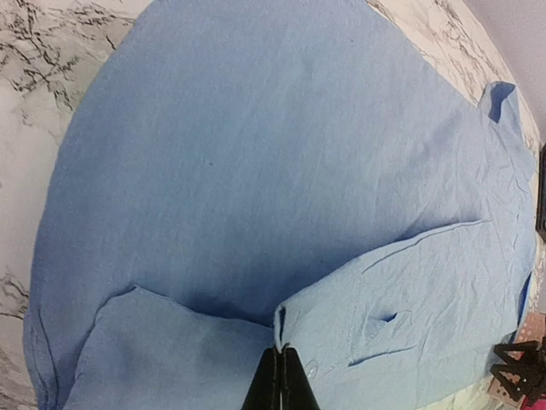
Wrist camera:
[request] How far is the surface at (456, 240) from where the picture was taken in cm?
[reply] Approximately 24.5 centimetres.
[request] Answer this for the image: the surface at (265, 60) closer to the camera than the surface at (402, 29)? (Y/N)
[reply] Y.
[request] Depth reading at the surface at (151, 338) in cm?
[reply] Approximately 12.6 centimetres.
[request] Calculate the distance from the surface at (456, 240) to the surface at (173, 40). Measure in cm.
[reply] Approximately 28.6 centimetres.
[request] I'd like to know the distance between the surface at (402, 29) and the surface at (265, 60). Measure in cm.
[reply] Approximately 15.8 centimetres.
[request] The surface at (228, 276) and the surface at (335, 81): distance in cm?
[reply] Approximately 14.1 centimetres.
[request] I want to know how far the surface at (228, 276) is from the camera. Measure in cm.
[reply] Approximately 14.7 centimetres.
